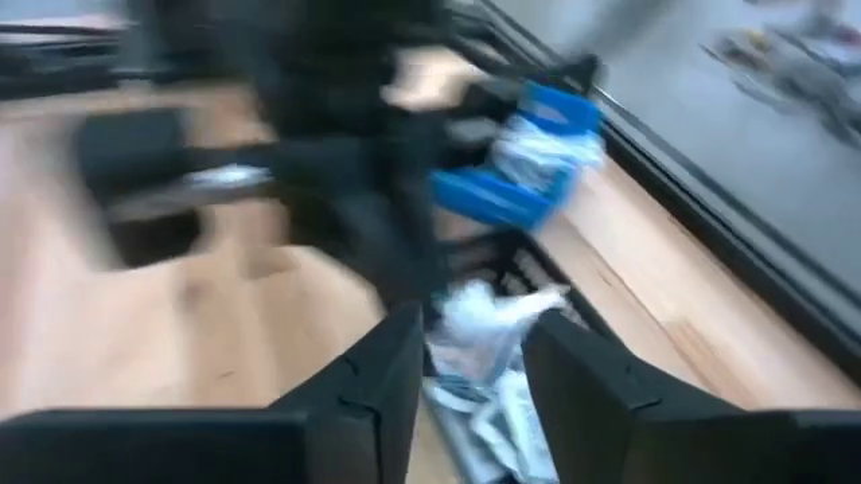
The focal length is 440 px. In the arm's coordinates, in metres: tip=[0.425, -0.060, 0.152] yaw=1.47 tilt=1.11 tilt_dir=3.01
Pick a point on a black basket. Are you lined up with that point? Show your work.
Black basket: at (501, 257)
Spot straight below the gripper: below the picture
Error right in the picture ≈ 0.047 m
Error up in the picture ≈ 0.134 m
Picture right, in the arm's axes = (cos(yaw), sin(yaw)) = (cos(1.47), sin(1.47)) = (0.101, 0.995)
Picture up, in the arm's axes = (-sin(yaw), cos(yaw)) = (-0.995, 0.101)
Move = error right × picture right + error up × picture up = 0.047 × (0.101, 0.995) + 0.134 × (-0.995, 0.101) = (-0.129, 0.060) m
Target = tip + move = (0.425, -0.060) + (-0.129, 0.060) = (0.296, 0.000) m
Distance to move = √((-0.129)² + 0.060²) = 0.142 m
Lined up (within 0.02 m)? 0.142 ≥ 0.02, so no
